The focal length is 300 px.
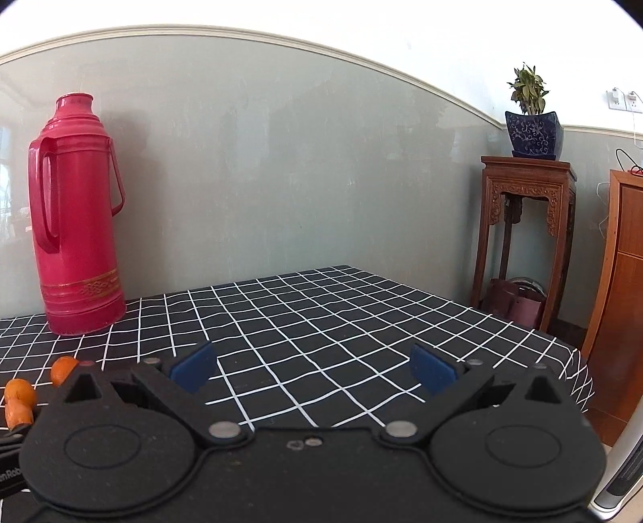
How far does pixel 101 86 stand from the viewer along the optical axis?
369 mm

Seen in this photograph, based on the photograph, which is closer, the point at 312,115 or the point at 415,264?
the point at 312,115

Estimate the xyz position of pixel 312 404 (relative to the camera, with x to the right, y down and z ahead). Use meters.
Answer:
(-0.001, 0.114, 0.241)

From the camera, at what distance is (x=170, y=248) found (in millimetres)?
515

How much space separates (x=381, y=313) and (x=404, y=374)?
0.157 metres

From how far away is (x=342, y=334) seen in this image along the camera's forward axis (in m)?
0.371

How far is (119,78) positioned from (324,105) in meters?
0.457

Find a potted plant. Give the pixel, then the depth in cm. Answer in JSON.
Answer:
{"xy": [531, 125], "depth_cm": 67.7}

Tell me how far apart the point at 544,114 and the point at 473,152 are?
0.350 metres

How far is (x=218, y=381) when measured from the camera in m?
0.269

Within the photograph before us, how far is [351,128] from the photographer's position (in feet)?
2.177

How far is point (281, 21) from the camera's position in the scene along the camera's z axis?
514 mm

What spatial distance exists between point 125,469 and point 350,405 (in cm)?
22.6

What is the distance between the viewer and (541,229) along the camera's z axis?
1.010 metres

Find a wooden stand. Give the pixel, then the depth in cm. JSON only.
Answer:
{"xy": [526, 171], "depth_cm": 69.2}

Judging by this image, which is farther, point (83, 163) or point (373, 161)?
point (373, 161)

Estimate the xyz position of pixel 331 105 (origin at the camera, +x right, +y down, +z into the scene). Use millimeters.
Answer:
(43, -391, 625)

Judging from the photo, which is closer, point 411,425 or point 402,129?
point 411,425

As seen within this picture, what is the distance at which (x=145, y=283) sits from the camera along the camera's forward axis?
19.67 inches
